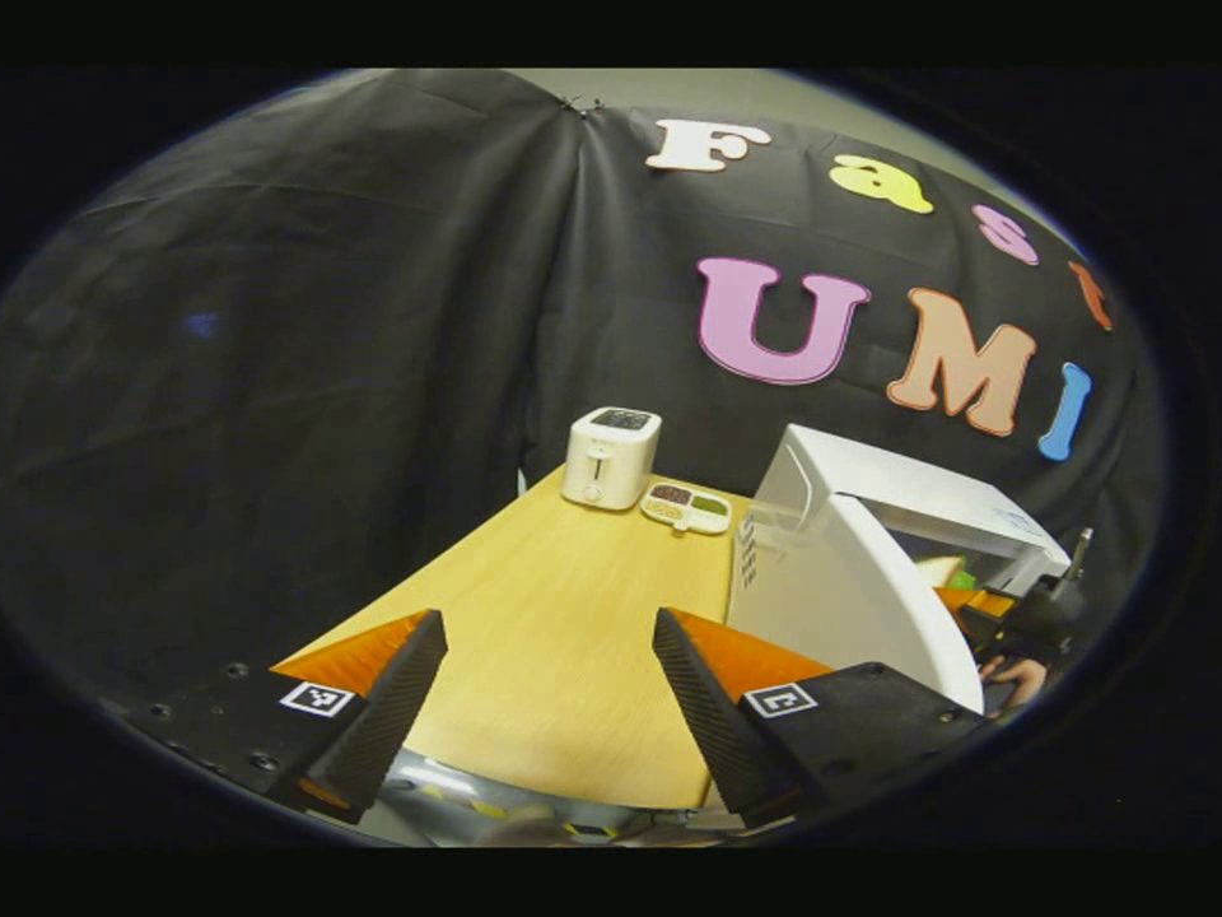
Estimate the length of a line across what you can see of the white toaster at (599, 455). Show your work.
True span ~ 13.8 cm
Edges: (568, 450), (652, 464)
Span in the image = sqrt((652 - 568)**2 + (464 - 450)**2) = 85 px
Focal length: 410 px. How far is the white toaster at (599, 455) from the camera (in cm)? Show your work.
Distance from the camera = focal length * true span / span in the image = 410 * 13.8 / 85 = 66.6 cm
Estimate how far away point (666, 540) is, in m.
0.607
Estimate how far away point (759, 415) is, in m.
0.696
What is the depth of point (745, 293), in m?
0.624
